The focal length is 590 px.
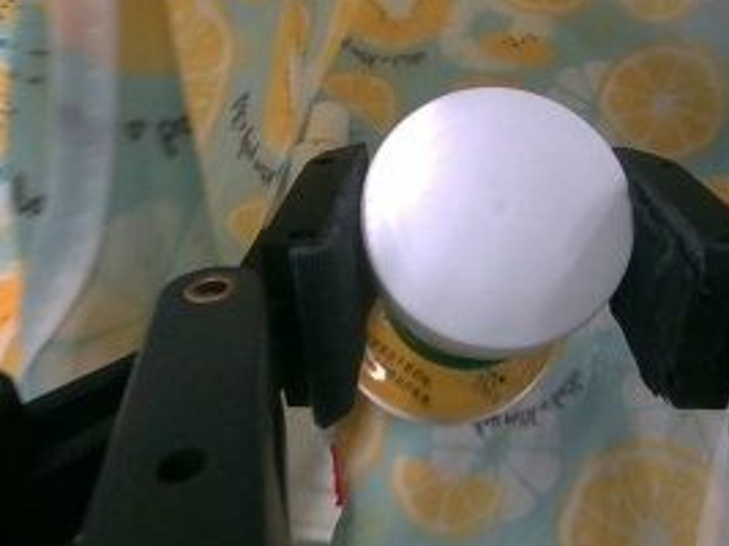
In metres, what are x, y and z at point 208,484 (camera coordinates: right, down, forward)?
(-0.013, 0.017, 0.052)

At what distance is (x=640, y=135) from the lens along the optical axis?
208 millimetres

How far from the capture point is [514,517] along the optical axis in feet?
0.569

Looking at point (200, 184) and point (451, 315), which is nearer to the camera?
point (451, 315)

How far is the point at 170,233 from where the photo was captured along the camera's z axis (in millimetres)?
98

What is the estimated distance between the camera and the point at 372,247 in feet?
0.271

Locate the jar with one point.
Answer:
[457,378]

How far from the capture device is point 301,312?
0.260 feet

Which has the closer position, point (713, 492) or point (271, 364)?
point (271, 364)

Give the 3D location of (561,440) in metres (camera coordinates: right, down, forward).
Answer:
(0.061, 0.052, 0.178)

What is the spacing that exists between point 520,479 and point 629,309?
0.103 metres

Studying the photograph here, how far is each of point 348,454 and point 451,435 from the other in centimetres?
3.2

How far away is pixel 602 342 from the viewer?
0.186m

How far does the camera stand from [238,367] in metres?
0.065

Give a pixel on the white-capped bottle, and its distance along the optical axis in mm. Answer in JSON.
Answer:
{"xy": [492, 214], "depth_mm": 79}

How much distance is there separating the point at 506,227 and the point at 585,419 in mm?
123

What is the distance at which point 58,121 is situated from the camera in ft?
0.269

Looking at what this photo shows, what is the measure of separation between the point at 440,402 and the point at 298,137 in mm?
107

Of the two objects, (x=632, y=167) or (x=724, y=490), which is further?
(x=724, y=490)
